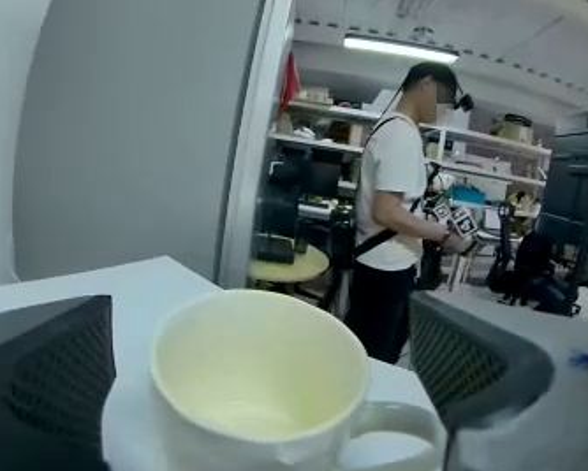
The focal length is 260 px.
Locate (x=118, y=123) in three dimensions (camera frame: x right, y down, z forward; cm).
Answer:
(-33.2, -19.1, 41.4)

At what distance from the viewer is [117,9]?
1.123 feet

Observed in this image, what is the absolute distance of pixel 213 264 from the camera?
0.499 metres

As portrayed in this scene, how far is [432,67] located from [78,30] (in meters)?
1.143

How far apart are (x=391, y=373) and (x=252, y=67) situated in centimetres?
48.1

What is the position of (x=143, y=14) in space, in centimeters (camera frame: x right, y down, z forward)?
(-29.9, -40.2, 35.2)

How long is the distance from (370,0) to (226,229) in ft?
9.695

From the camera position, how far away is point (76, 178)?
439 mm

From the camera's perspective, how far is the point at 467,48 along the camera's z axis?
245.1 centimetres

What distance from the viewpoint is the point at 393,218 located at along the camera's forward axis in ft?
2.994

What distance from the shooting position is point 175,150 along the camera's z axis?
43.6 cm

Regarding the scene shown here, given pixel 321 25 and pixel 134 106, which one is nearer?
pixel 134 106

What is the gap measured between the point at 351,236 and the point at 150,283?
851mm

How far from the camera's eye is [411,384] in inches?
8.91

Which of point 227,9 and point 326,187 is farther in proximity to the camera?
point 326,187

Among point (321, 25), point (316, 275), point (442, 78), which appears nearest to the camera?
point (442, 78)

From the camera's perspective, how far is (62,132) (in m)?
0.409
